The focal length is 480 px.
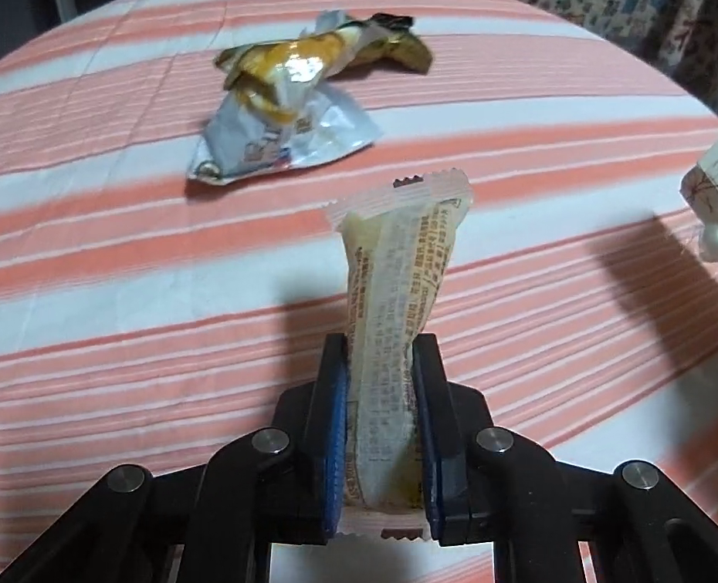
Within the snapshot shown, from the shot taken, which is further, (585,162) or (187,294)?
(585,162)

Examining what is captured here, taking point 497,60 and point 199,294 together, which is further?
point 497,60

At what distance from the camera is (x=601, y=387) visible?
17.1 cm

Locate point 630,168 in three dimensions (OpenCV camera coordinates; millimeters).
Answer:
(164, -70, 247)

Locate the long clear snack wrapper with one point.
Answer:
[397,288]

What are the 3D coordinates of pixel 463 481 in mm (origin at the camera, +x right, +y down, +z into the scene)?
(16, 31, 72)

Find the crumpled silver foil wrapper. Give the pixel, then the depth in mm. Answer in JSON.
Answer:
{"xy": [282, 137], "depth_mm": 192}

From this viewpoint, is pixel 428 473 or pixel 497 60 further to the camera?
pixel 497 60

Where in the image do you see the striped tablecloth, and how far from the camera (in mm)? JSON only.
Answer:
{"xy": [35, 303], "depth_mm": 163}

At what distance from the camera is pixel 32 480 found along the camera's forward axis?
12.8 cm

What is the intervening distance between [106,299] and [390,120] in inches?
6.57

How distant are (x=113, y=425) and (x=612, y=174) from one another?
275 millimetres

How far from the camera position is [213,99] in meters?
0.238

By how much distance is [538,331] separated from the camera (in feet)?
0.600

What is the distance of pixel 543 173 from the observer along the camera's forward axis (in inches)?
9.22

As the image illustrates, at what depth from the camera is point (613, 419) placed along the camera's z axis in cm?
16.4

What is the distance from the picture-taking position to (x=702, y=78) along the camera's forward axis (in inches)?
28.16

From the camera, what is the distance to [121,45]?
0.858 ft

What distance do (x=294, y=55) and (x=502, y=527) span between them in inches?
6.98
